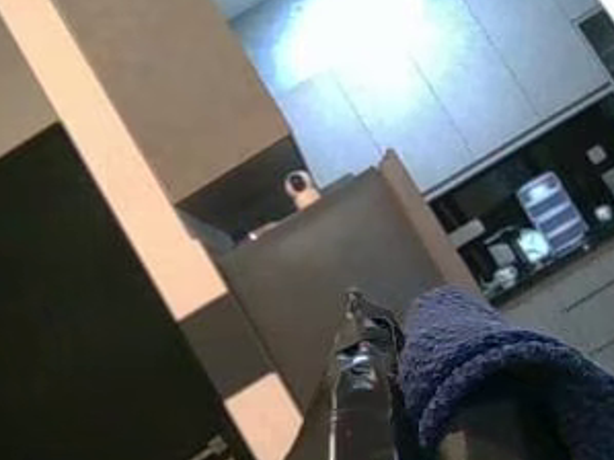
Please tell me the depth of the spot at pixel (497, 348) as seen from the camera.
7.5 cm, roughly.
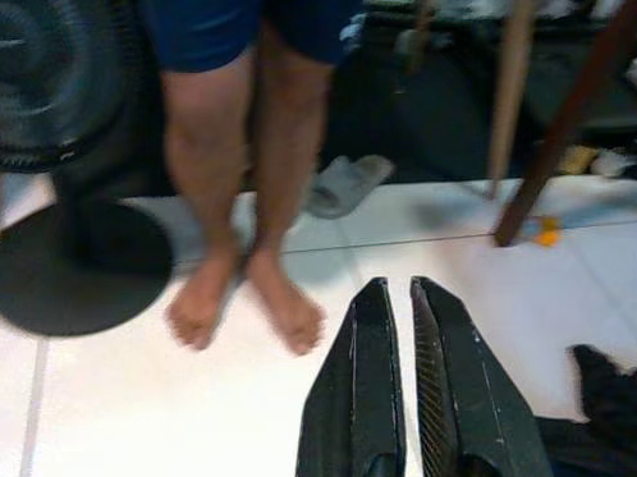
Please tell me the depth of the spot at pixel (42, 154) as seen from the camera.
67.2 cm, roughly.
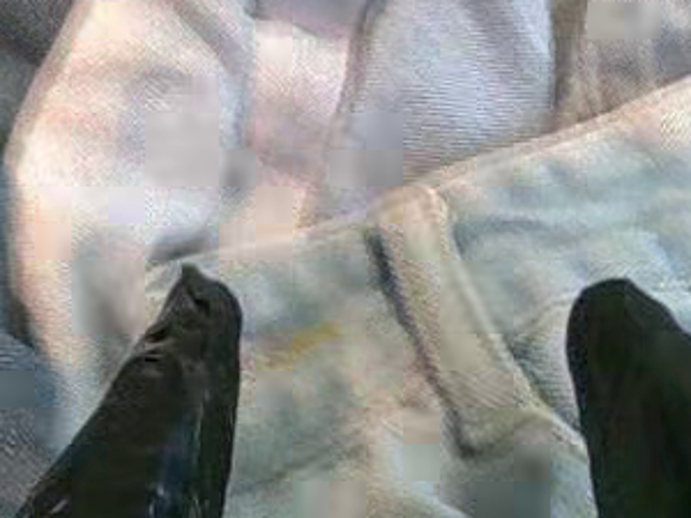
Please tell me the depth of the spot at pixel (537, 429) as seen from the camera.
12.2 cm, roughly.
